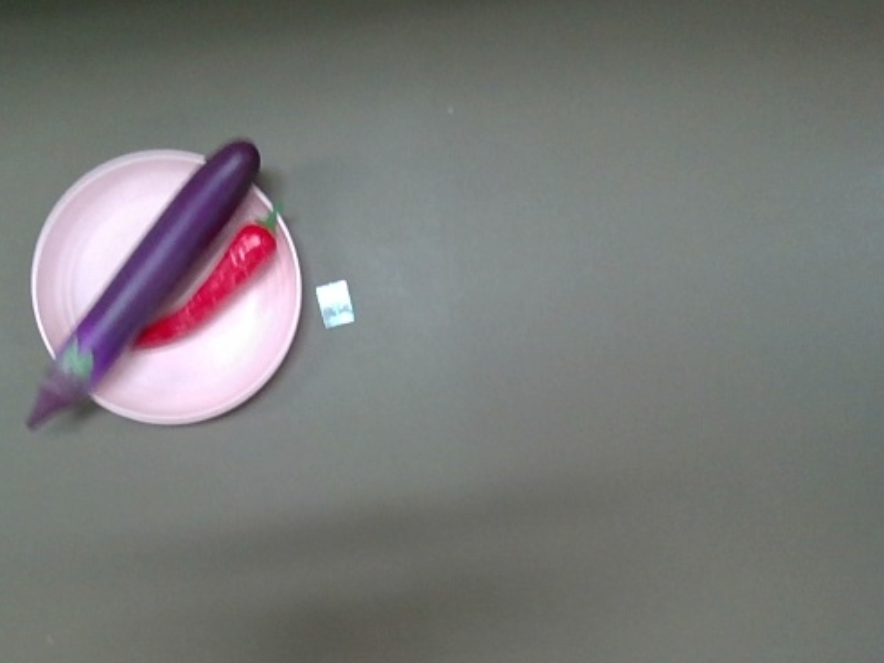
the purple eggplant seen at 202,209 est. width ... 4 cm
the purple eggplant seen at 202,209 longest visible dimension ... 25 cm
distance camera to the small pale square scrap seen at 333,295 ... 54 cm
